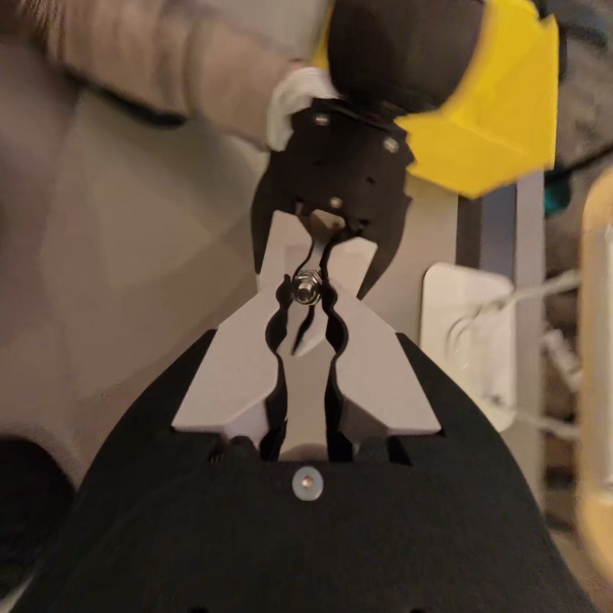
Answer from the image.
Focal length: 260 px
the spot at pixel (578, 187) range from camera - 1637 mm
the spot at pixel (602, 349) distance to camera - 202 mm
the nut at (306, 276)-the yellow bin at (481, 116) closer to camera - The nut
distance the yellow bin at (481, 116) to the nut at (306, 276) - 494 mm
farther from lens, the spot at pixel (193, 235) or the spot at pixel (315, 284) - The spot at pixel (193, 235)
